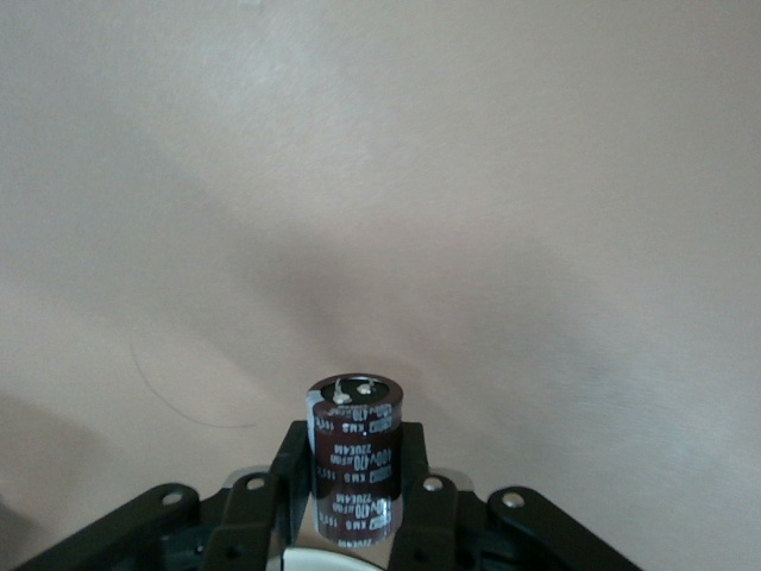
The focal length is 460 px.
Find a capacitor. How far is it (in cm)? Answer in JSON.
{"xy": [354, 407], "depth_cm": 13.1}
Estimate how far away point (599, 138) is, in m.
0.185
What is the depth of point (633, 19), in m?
0.178
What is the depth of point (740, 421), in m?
0.203
